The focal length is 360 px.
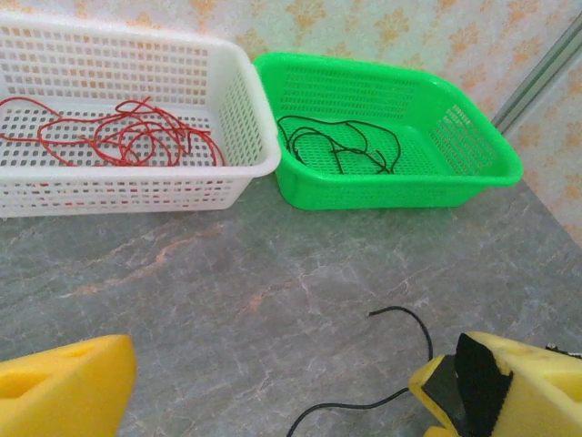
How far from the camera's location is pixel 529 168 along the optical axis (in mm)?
723

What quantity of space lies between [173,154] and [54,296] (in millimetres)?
223

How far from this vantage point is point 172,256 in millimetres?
390

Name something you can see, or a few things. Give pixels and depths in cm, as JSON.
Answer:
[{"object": "white basket", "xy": [242, 109], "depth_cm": 45.7}, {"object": "green basket", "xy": [473, 168], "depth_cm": 56.8}]

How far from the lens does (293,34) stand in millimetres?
520

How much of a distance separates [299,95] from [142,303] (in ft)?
1.30

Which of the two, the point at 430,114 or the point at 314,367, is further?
the point at 430,114

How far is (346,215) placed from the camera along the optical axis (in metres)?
0.49

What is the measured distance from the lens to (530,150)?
720 millimetres

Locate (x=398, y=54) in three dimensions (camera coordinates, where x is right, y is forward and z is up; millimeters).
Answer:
(185, 588, 273)

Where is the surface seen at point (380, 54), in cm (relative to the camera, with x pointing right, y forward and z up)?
(15.3, 58.1, 27.0)

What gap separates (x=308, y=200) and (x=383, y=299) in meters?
0.15

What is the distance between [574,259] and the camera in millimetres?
562

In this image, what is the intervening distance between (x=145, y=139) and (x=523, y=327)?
55.0cm

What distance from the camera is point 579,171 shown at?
638 millimetres

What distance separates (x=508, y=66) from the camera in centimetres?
66.0

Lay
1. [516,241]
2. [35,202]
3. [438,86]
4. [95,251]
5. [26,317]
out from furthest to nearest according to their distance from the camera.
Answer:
[438,86]
[516,241]
[95,251]
[35,202]
[26,317]

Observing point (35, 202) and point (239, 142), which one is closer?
point (35, 202)
